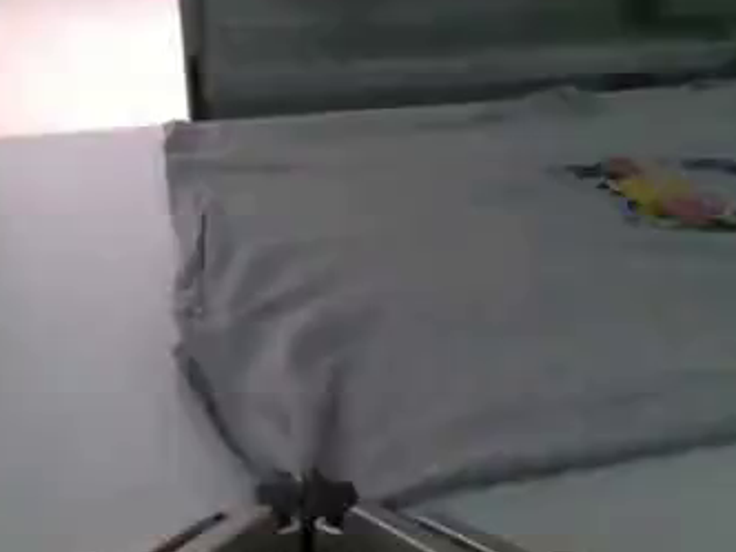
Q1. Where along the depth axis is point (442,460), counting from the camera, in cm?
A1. 24.8

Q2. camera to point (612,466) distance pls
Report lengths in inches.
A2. 10.0

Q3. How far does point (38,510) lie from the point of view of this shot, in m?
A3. 0.217

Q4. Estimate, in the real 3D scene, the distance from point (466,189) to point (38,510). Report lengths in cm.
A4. 35.1

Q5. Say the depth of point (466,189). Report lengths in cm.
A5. 49.7

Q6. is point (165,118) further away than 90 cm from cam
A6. Yes

